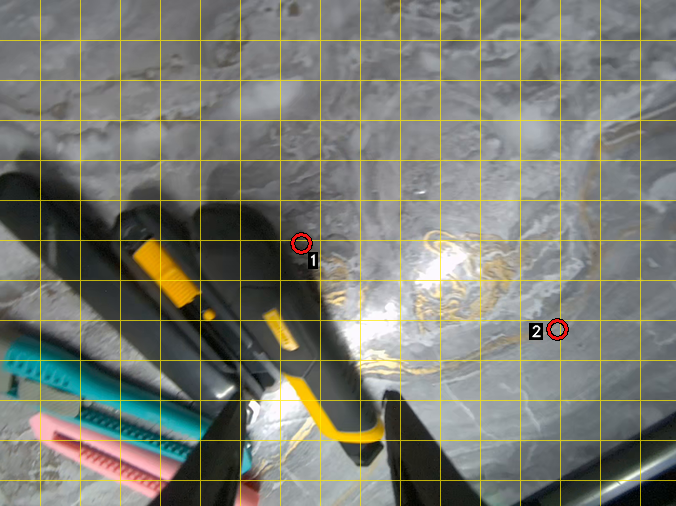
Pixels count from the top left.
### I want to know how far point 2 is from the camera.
14.6 cm.

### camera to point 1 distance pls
13.8 cm.

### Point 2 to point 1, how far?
13.1 cm.

